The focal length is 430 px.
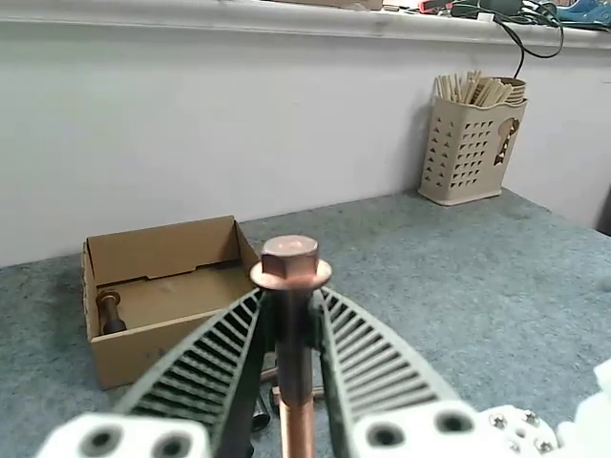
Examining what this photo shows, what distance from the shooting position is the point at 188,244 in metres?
0.46

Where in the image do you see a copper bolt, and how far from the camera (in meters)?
(290,272), 0.117 meters

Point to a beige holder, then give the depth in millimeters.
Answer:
[471,143], 642 millimeters

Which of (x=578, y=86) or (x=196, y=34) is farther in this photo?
(x=578, y=86)

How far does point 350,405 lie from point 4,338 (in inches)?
15.59

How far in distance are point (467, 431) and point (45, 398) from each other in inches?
13.52

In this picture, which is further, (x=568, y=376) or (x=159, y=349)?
(x=568, y=376)

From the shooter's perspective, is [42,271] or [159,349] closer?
[159,349]

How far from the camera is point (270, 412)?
324 millimetres

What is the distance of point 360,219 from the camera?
0.62m

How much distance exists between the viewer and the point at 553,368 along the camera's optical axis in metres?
0.39

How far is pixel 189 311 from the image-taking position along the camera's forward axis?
415mm

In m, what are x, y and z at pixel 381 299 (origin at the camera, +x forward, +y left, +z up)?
(0.459, -0.082, -0.076)

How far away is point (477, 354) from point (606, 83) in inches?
29.30

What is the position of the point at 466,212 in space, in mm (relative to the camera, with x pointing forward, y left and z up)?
(676, -253, 24)

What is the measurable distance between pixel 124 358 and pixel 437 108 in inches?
21.28

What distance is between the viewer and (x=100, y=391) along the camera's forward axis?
32.9 centimetres

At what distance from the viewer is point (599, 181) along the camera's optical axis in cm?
102.6

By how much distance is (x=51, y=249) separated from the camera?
477 millimetres
